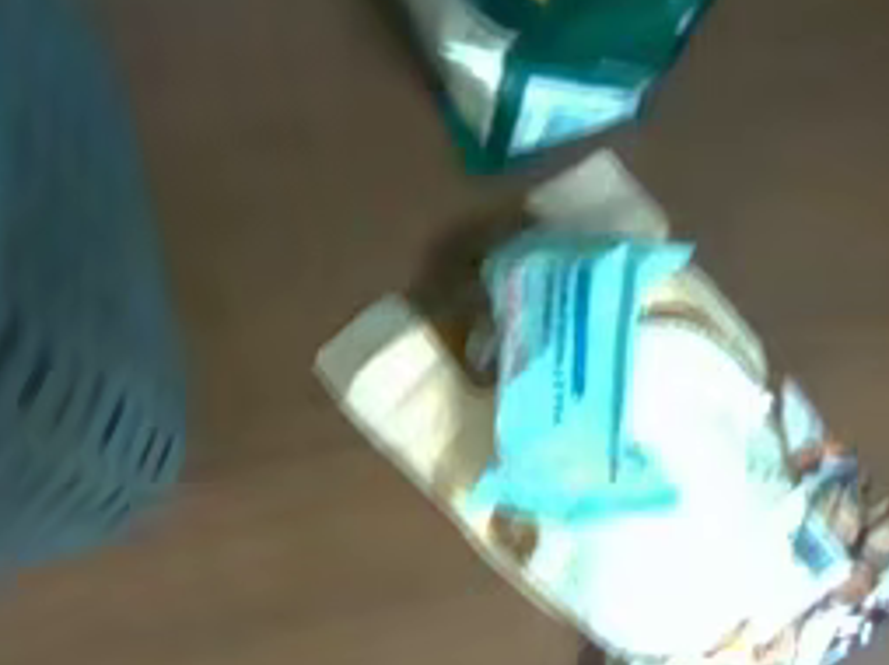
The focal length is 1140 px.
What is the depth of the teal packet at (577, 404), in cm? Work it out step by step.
Physical size ≈ 10.7 cm
Endpoints: (570, 521), (589, 234)
Apparent size = √((589 − 570)² + (521 − 234)²) = 288 px
Distance from the camera = focal length × physical size / apparent size = 1140 × 10.7 / 288 = 42.4 cm
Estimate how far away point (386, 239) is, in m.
0.49
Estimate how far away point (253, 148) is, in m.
0.50
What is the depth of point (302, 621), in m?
0.46
